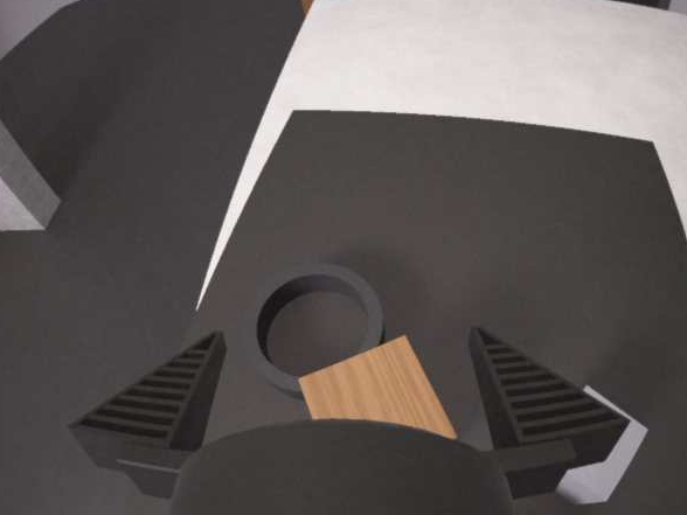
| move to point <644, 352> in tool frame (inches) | right: 8.3, down: 4.0, forward: 3.3 |
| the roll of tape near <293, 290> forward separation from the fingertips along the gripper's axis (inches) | 6.1 |
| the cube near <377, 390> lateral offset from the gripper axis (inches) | right: 0.6 |
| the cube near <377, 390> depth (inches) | 7.9 |
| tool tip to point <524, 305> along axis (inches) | 5.2 |
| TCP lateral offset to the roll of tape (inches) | left: 1.7 |
